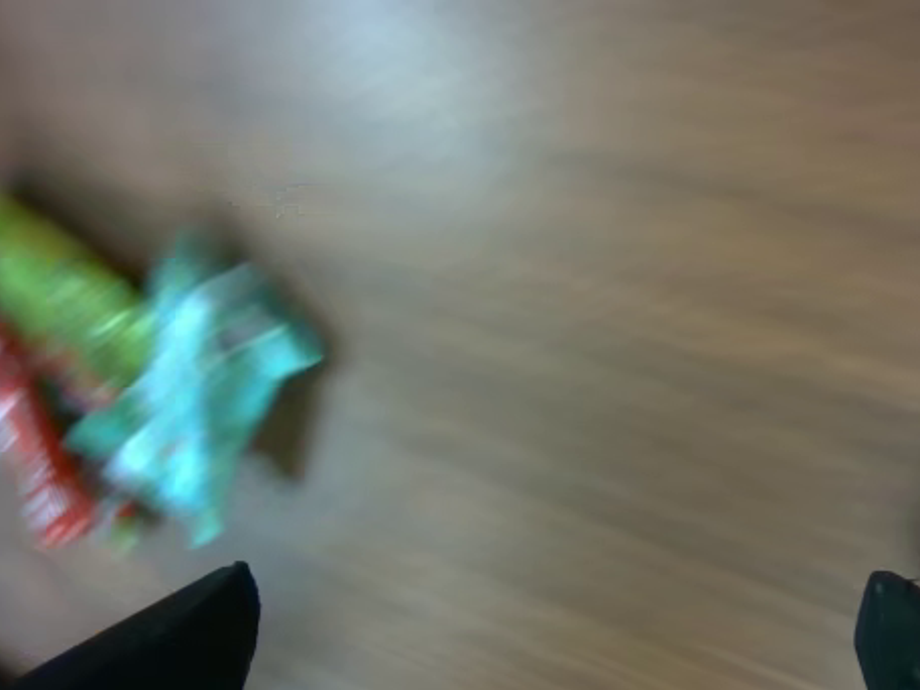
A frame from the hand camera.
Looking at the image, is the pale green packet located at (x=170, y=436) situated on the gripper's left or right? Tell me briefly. Confirmed: left.
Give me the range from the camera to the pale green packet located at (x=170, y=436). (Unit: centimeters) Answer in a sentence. The pale green packet located at (x=170, y=436) sits about 29.2 centimetres away.
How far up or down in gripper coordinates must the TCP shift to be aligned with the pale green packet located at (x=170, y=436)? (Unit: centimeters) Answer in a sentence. In the gripper's own frame, the vertical correction needed to align with the pale green packet located at (x=170, y=436) is 8.1 centimetres down.
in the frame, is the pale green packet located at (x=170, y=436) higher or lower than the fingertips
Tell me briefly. The pale green packet located at (x=170, y=436) is higher in the frame.
